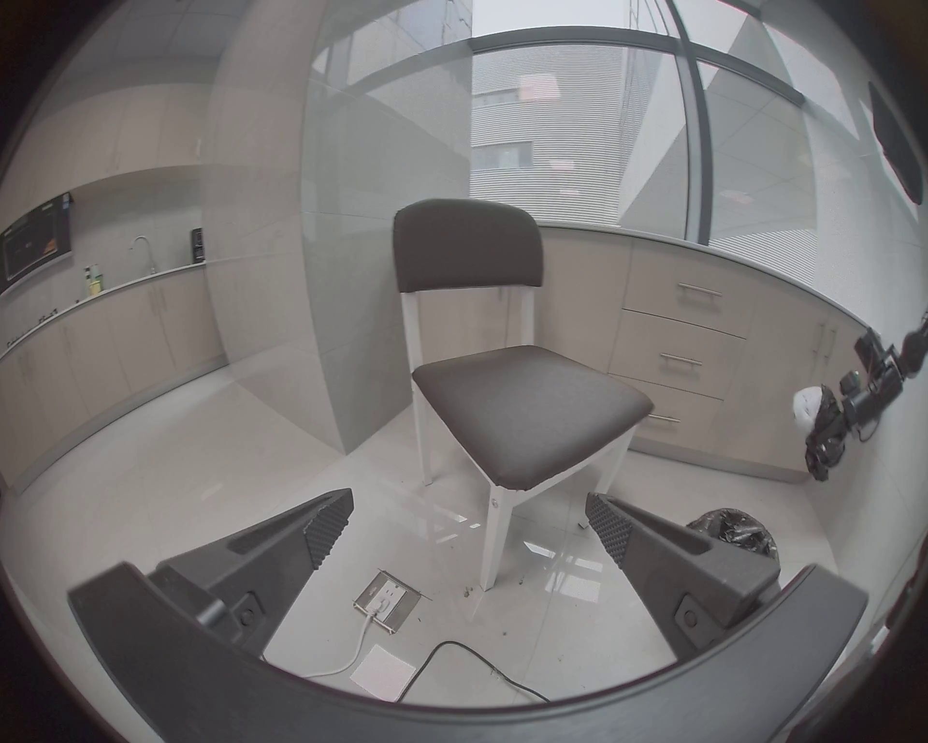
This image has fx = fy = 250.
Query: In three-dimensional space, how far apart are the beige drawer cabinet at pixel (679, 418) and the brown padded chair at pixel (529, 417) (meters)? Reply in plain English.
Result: The vector from the beige drawer cabinet at pixel (679, 418) to the brown padded chair at pixel (529, 417) has a length of 0.769 m.
